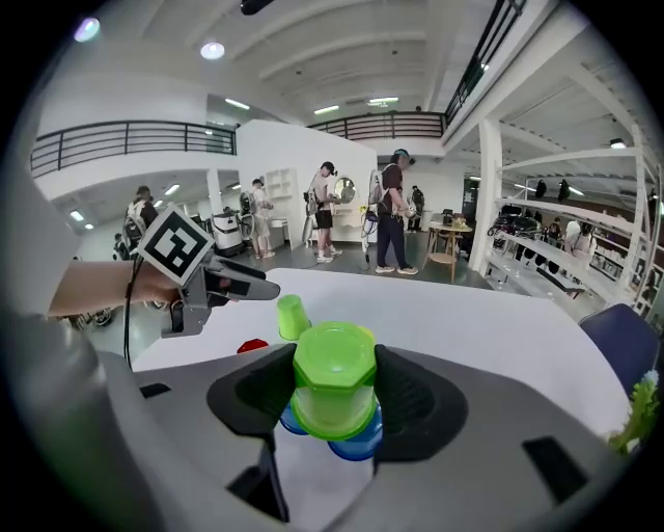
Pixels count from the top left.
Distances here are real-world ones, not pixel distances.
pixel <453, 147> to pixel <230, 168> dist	5.88 m
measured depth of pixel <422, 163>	4.34 m
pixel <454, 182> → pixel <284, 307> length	6.52 m
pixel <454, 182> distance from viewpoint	4.28 m
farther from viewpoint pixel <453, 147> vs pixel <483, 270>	pixel <453, 147>
